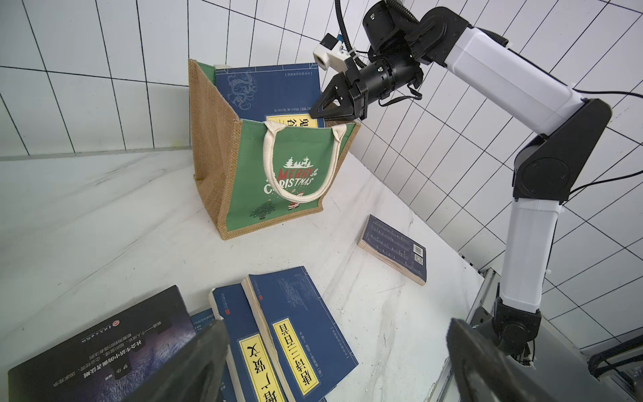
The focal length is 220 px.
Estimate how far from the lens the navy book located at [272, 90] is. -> 15.7 in.
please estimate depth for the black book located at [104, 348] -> 9.5 in.
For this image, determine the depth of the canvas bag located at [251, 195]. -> 15.8 in.
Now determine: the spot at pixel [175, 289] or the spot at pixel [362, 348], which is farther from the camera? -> The spot at pixel [362, 348].
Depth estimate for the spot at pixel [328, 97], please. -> 16.1 in.
